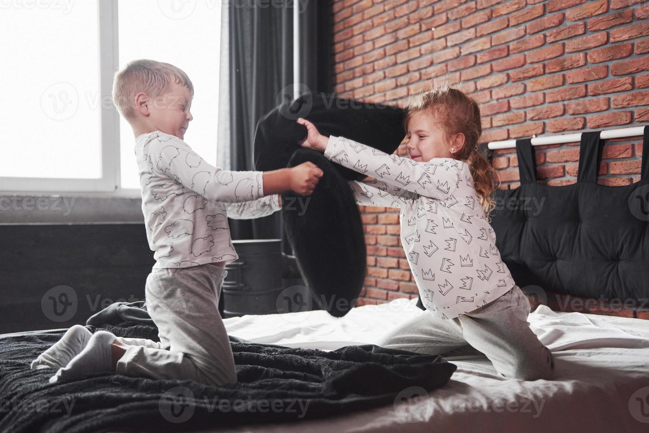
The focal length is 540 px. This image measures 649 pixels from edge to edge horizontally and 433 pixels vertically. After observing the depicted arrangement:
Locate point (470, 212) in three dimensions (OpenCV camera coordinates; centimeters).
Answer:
(40, -1, 150)

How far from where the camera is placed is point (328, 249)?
1456 millimetres

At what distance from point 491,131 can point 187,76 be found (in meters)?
1.73

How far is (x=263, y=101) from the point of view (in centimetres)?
369

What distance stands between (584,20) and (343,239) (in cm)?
160

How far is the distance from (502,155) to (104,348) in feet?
6.67

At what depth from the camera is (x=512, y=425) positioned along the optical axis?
3.66 feet

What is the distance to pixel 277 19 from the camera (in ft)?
12.4

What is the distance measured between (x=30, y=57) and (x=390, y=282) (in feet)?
8.33

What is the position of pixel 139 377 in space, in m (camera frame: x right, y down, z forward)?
(-0.40, 0.35, 1.16)

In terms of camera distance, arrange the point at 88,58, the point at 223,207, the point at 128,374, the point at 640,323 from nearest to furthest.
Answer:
the point at 128,374
the point at 223,207
the point at 640,323
the point at 88,58

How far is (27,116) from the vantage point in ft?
10.4

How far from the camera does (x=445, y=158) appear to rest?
1.54m

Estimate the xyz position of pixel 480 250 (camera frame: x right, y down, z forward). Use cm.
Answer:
(42, 9, 146)

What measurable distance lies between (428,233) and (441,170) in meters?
0.18

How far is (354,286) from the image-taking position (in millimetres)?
1473

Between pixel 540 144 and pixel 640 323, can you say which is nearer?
pixel 640 323

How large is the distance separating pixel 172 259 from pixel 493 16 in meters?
2.16

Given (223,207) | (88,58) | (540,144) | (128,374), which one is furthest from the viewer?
(88,58)

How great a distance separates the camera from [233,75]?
143 inches

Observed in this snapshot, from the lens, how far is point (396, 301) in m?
2.55

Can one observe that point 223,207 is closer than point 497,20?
Yes

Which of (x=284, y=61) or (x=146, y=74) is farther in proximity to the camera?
(x=284, y=61)
